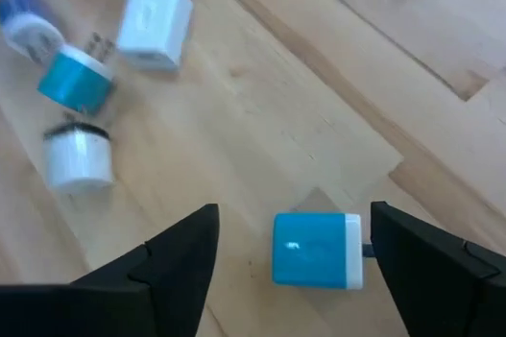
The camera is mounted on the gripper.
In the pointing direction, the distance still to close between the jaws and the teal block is 2.3cm.
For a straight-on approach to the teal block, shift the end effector 1.0cm right and 2.8cm down.
